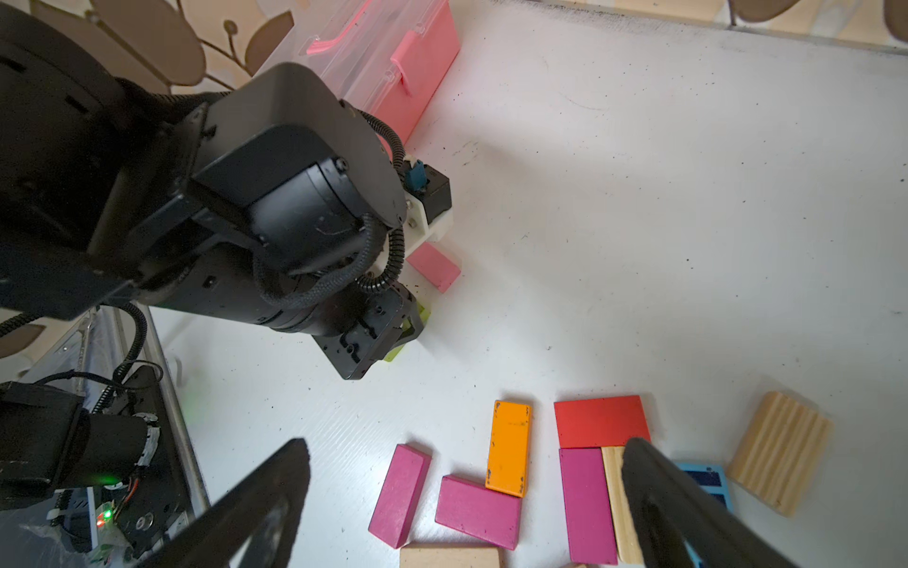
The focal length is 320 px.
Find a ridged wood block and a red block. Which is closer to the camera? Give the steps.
Ridged wood block: at (779, 452), depth: about 19.4 cm
Red block: at (598, 420), depth: about 22.8 cm
Comparison: 19.4 < 22.8
Closer: ridged wood block
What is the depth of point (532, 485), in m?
0.24
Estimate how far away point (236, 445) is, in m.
0.33
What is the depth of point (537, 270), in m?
0.30
